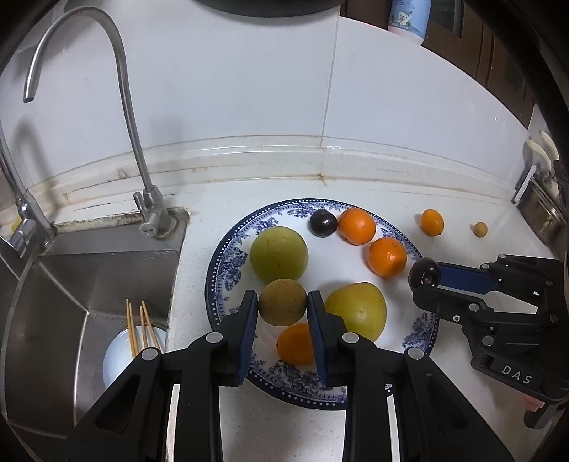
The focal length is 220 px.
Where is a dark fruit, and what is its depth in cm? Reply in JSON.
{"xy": [323, 223], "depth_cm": 21.6}
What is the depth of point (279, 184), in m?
0.298
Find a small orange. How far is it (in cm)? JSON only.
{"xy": [386, 254], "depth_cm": 18.2}
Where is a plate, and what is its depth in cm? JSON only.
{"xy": [336, 263], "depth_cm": 20.4}
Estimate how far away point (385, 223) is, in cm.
23.7
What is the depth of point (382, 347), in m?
0.147
